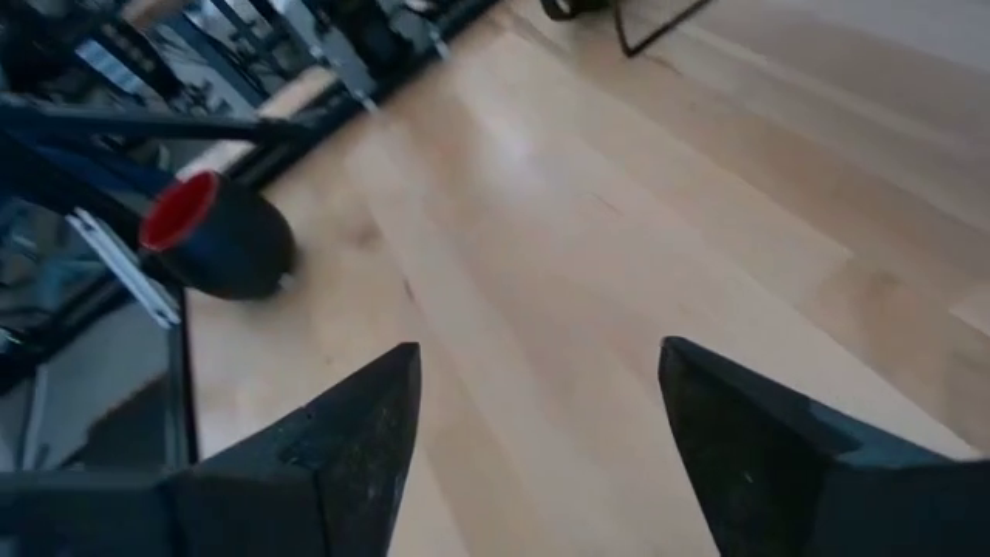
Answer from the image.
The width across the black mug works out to 0.13 meters.
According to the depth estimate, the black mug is 0.42 meters from the camera.
